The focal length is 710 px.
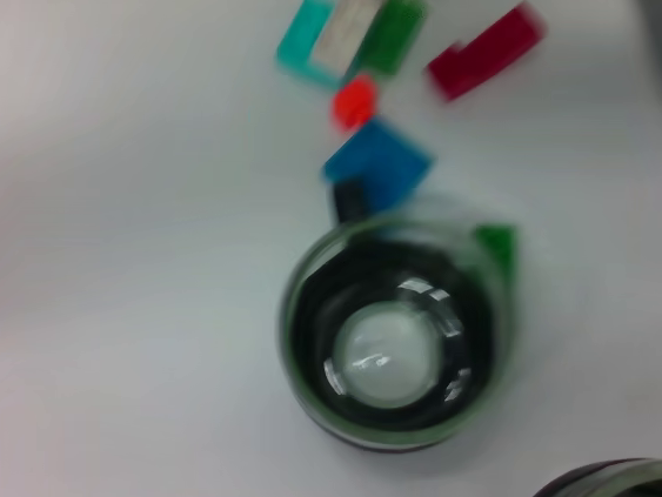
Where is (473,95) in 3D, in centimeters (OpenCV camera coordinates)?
(5.9, -6.3, 29.4)

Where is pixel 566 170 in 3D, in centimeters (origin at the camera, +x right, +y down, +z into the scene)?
(9.3, -3.1, 28.3)

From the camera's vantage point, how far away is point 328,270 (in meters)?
0.239

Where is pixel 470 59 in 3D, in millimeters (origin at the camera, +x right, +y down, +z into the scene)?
(56, -76, 286)

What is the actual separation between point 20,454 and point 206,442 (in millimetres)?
66

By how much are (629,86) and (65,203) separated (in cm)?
23.2

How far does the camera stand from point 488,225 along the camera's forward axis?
27.7cm

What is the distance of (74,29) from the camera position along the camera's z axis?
0.310 m

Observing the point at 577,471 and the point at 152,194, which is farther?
the point at 152,194

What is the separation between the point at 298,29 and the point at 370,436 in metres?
0.165

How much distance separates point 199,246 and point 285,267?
0.114 ft

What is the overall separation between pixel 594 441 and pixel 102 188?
0.684 feet

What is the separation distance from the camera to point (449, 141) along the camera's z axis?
0.946 feet

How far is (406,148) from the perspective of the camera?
0.280 m

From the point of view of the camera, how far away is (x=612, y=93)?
0.957 ft

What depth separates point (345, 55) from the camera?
0.911 ft

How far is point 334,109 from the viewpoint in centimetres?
28.1

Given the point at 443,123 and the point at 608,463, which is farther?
the point at 443,123

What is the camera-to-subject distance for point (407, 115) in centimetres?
29.3

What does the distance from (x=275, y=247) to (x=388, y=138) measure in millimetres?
62

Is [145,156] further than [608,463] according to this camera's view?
Yes
